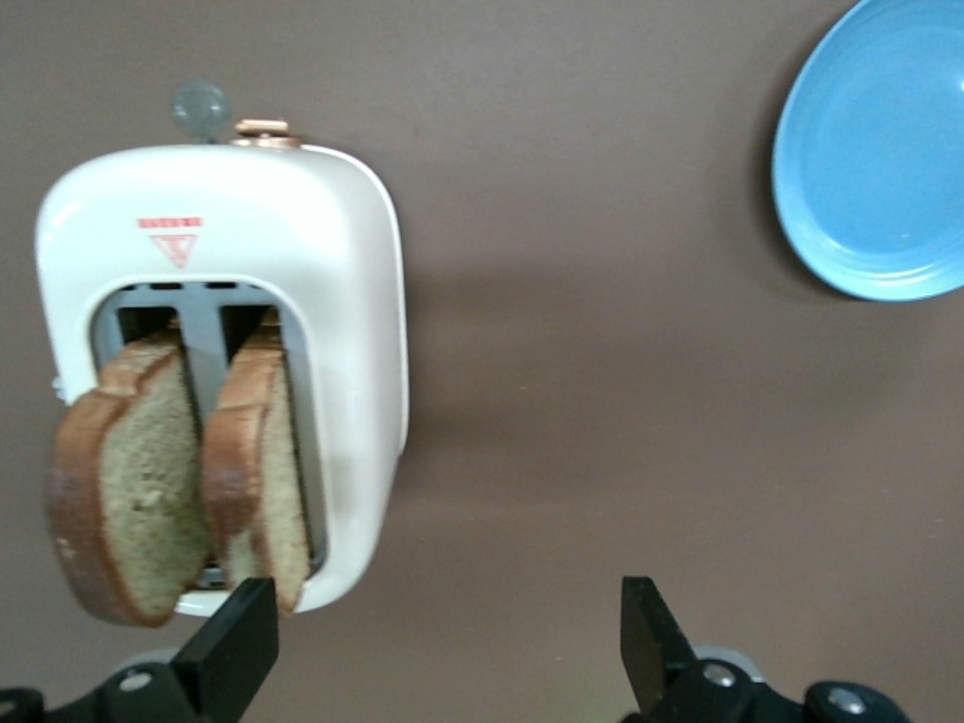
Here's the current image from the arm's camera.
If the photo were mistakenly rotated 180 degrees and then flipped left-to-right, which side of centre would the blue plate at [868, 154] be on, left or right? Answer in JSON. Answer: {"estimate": "right"}
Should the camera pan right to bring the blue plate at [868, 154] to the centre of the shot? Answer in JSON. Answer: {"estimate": "yes"}
